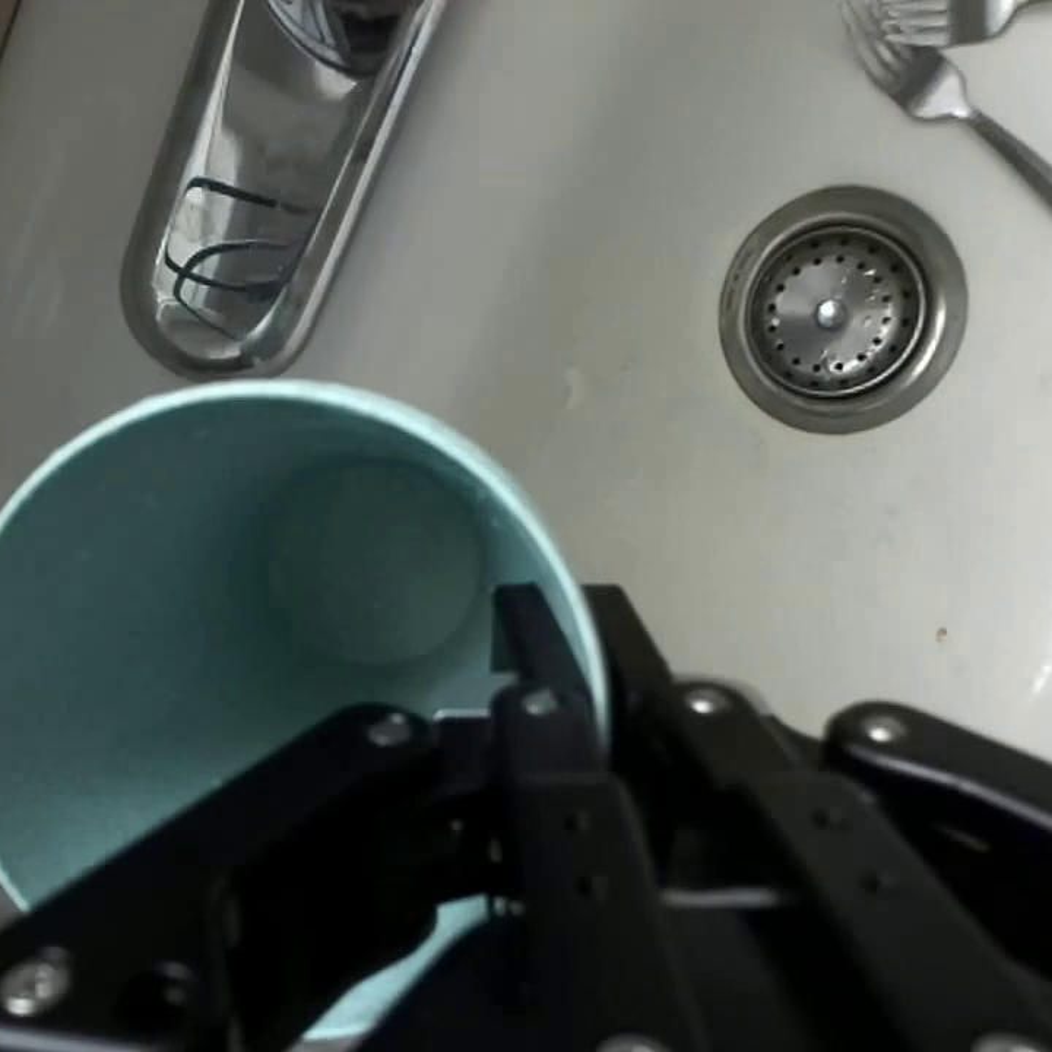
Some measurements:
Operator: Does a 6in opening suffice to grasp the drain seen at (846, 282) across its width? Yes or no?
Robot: Yes
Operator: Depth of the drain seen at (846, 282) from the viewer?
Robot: 51.0cm
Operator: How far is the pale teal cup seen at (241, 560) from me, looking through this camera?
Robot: 24.7cm
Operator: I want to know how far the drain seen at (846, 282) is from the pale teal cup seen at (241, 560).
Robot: 38.8cm
